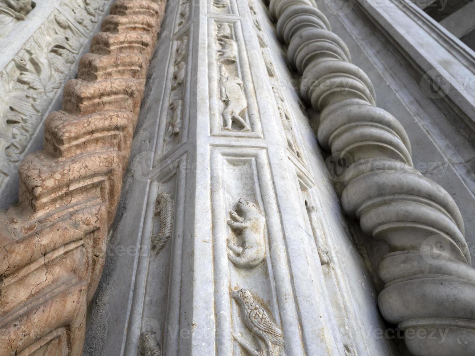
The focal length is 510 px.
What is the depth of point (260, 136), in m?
1.162
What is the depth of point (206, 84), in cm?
129.7
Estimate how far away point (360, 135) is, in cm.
124.0
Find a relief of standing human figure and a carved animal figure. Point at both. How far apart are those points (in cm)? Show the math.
Relief of standing human figure: pixel (232, 100), depth ~ 125.0 cm
Carved animal figure: pixel (247, 235), depth ~ 96.0 cm
Offset across the image ~ 30.3 cm
Depth offset = 125.0 - 96.0 = 29.0 cm
Total distance = sqrt(offset across the image**2 + depth offset**2) = sqrt(30.3**2 + 29.0**2) = 41.9 cm
